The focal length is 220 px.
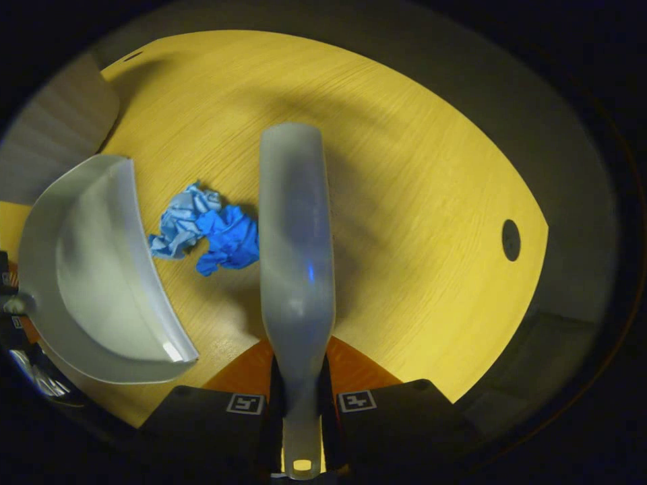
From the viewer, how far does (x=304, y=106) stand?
0.462ft

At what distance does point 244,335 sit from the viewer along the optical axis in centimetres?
14.3

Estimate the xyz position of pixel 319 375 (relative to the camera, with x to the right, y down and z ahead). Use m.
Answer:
(0.000, 0.075, 0.089)

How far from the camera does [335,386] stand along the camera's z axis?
0.242 feet

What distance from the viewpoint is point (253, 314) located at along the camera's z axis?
143 millimetres

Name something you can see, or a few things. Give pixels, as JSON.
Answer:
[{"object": "broom", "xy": [295, 236]}, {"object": "crumpled blue trash", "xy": [207, 230]}]

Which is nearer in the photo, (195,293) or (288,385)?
(288,385)

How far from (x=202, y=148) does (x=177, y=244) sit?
8.4cm

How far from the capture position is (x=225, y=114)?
0.13 metres

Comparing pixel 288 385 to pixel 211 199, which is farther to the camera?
pixel 211 199

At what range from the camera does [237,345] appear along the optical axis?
0.465 feet

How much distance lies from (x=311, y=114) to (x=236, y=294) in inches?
6.56

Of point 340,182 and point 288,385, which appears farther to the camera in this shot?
point 340,182

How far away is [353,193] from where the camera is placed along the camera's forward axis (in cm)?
15.0

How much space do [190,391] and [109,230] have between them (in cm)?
16.8

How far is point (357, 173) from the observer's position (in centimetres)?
15.0

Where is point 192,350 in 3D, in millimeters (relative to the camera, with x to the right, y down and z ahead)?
(-108, 105, 136)

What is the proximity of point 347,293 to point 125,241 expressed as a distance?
0.19m
